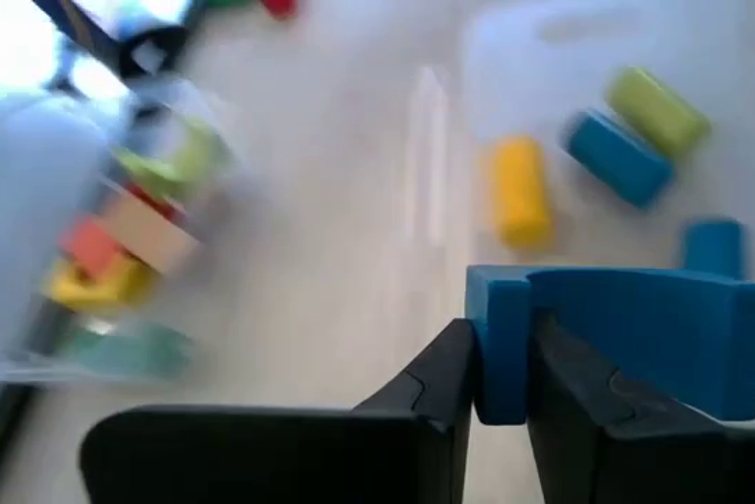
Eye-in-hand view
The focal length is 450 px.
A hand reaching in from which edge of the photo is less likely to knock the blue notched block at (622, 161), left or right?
left
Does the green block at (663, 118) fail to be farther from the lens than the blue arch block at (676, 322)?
no
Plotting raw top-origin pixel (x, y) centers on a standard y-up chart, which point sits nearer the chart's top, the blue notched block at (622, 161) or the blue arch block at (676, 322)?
the blue arch block
